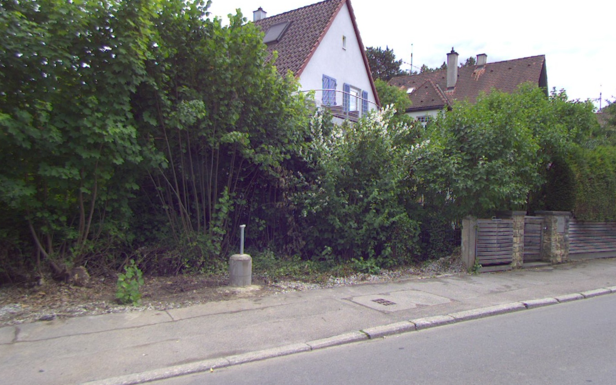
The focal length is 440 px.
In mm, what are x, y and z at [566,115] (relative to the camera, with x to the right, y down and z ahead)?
(6759, -1923, 11978)

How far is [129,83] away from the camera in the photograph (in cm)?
709

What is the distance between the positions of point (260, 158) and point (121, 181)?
2.63 metres

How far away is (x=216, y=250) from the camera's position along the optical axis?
986 centimetres

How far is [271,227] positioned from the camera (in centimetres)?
1050

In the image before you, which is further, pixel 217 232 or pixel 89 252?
pixel 217 232

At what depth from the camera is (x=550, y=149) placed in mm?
11825

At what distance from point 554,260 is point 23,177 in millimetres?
11588

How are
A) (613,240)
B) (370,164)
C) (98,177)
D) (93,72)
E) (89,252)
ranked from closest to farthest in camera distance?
1. (93,72)
2. (89,252)
3. (98,177)
4. (370,164)
5. (613,240)

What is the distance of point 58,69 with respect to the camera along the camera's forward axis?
23.2ft

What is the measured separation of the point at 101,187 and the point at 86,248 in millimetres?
1182

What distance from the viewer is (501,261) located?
392 inches

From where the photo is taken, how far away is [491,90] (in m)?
12.6

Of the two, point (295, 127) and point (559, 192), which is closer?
point (295, 127)

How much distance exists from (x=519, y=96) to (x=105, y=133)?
10.4 metres

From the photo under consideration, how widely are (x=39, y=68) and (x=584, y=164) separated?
12.5 meters

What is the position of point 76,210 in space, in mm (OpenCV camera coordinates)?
(-3800, 289, 7138)

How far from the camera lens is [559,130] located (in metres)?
11.1

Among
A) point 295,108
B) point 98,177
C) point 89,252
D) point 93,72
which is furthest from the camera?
point 295,108

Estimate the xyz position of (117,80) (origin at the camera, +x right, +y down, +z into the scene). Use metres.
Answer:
(-2.99, -1.69, 6.83)

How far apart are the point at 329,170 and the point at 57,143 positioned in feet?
17.3

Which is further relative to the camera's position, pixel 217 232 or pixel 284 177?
pixel 284 177

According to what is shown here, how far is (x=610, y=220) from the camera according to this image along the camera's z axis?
13194 millimetres
